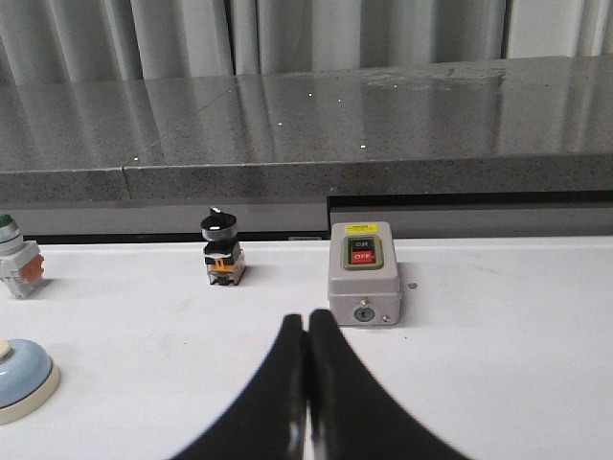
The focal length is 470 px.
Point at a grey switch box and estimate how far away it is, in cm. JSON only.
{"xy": [365, 296], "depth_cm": 37.9}
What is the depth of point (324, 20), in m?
1.061
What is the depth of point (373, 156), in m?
0.493
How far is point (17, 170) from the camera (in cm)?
53.9
